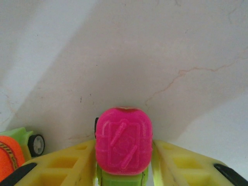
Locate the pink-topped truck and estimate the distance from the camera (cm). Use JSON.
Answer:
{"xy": [123, 145], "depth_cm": 7.1}

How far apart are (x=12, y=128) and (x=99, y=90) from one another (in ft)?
0.198

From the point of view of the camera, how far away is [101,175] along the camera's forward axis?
0.076 metres

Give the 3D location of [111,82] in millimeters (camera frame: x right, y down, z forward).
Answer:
(-7, -6, 93)

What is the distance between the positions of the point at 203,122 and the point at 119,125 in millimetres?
60

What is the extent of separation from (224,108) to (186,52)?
4.4 cm

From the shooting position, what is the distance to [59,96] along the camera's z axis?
93mm

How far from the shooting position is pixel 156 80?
0.307 feet

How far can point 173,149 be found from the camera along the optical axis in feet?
0.253

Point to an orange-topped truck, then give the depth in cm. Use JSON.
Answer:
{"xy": [9, 155], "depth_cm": 6.7}

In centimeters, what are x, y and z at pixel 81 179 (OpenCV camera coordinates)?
(-1.7, 3.5, 6.1)

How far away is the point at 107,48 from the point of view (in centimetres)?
9.1

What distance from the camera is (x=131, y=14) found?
88 mm

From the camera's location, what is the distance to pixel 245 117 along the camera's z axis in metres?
0.098

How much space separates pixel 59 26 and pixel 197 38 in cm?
8.2

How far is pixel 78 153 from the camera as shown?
0.072m
